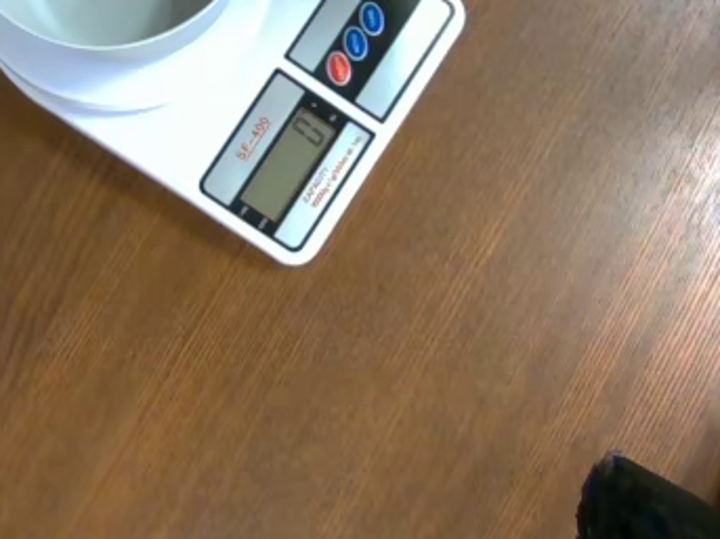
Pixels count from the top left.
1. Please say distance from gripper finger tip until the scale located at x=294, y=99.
24.4 cm away.
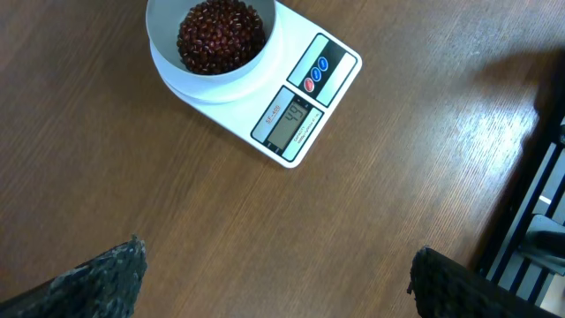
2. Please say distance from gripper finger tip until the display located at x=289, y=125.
23.1 cm away.
